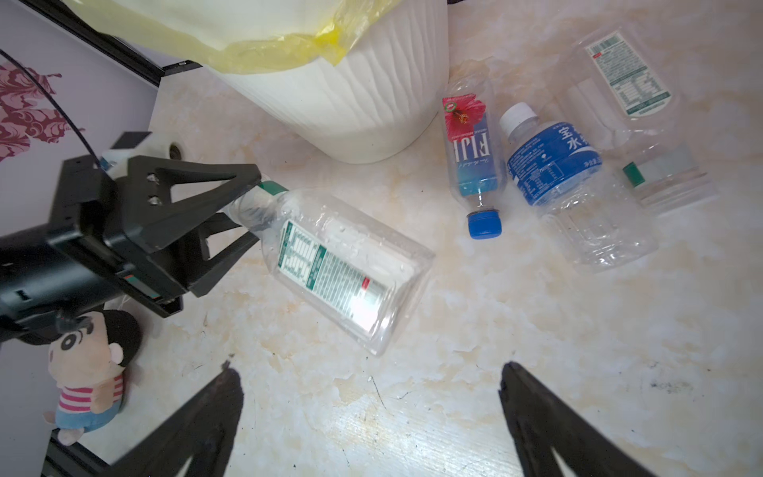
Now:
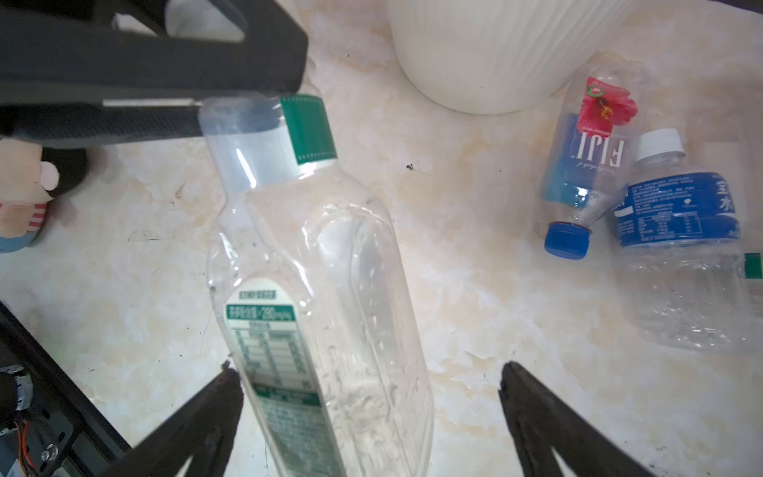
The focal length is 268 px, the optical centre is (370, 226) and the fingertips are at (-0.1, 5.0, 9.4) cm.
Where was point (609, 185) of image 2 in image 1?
[488, 170]
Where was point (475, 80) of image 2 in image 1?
[365, 143]
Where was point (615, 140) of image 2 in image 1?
[479, 135]
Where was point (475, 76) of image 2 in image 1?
[362, 141]
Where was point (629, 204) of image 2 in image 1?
[514, 174]
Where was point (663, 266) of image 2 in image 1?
[555, 212]
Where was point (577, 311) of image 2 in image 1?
[528, 274]
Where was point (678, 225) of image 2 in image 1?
[547, 177]
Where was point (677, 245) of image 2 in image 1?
[557, 191]
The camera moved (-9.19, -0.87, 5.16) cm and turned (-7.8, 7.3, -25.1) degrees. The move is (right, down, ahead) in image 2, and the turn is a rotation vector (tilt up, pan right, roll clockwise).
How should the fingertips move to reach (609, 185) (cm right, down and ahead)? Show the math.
Same point in image 1: (488, 170)
Lens distortion: small
Corrected for the turn = (488, 170) rotated by (7.8, -7.3, 25.1) degrees = (472, 183)
Disparity in x = 472 - 609 = -137 px
Pixels from centre = 472 - 370 = 102 px
Depth = (focal length * move right - pixels from centre * move ahead) / disparity = (268 * (-9.19) - 102 * 5.16) / (-137) = (-2462.92 - 526.32) / (-137) = -2989.24 / (-137) = 21.8 cm
Right of the camera ≈ 19.6 cm
Down from the camera ≈ -3.2 cm
Offset = (right, down, depth) - fingertips = (19.6, -3.2, 21.8) - (-0.1, 5.0, 9.4) = (19.7, -8.2, 12.4) cm
Would the fingertips close on that exact spot? no
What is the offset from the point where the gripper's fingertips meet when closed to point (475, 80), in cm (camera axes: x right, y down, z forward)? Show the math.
Same point in image 1: (365, 143)
Lens distortion: small
Corrected for the turn = (365, 143) rotated by (7.8, -7.3, 25.1) degrees = (377, 101)
Disparity in x = 377 - 475 = -98 px
Pixels from centre = 377 - 370 = 7 px
Depth = (focal length * move right - pixels from centre * move ahead) / disparity = (268 * (-9.19) - 7 * 5.16) / (-98) = (-2462.92 - 36.12) / (-98) = -2499.04 / (-98) = 25.5 cm
Right of the camera ≈ 10.0 cm
Down from the camera ≈ -13.0 cm
Offset = (right, down, depth) - fingertips = (10.0, -13.0, 25.5) - (-0.1, 5.0, 9.4) = (10.1, -18.0, 16.1) cm
Would the fingertips close on that exact spot? no
